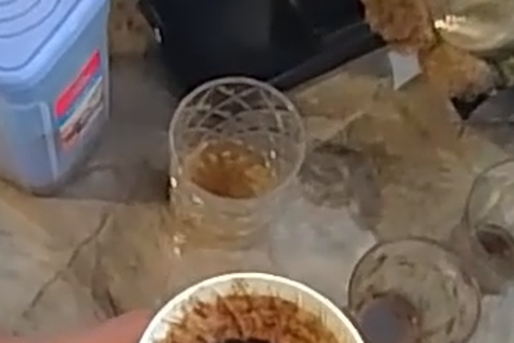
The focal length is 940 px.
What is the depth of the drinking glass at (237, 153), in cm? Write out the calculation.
Endpoints: (237, 76), (237, 250)
Actual span ≈ 11.4 cm
Span in the image = 250 - 76 = 174 px
Depth = focal length * actual span / span in the image = 940 * 11.4 / 174 = 61.6 cm
